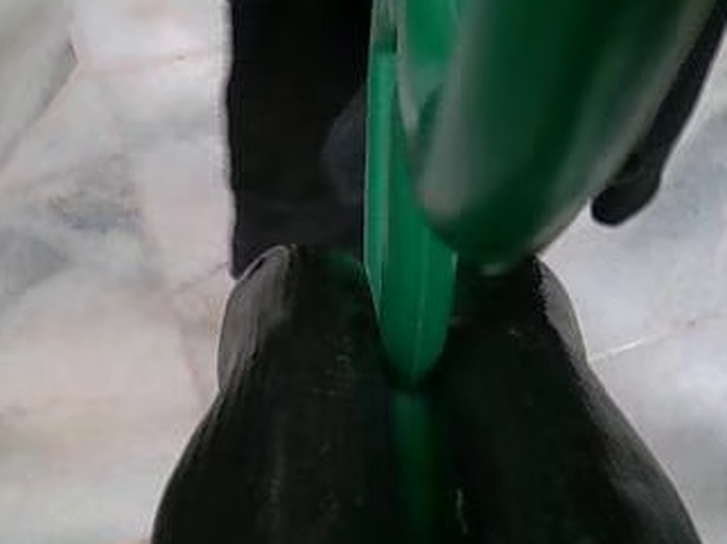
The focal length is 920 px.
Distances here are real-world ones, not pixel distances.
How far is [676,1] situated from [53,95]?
89.0 centimetres

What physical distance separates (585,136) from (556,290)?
0.016 meters

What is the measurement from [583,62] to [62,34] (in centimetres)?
90.8

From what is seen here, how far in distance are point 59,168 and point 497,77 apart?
2.798 ft

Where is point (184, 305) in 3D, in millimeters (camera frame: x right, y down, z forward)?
(-160, 30, 834)

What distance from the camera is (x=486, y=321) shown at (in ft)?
0.237

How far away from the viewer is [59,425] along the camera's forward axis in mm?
824

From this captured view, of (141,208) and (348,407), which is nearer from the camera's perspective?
(348,407)

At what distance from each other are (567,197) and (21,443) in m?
0.832

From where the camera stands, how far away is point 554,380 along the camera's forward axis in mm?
69

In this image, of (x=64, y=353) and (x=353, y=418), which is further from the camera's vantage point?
(x=64, y=353)

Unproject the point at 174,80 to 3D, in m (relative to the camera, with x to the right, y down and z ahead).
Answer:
(-0.179, -0.185, 0.873)

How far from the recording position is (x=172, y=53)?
879mm

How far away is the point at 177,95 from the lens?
34.25 inches

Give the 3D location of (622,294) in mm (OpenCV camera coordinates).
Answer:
(230, 19, 821)

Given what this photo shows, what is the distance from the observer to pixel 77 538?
0.808m

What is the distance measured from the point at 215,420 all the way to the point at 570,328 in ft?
0.098

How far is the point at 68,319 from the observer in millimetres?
839

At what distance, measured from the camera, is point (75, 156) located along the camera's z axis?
867mm

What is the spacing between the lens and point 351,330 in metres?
0.070
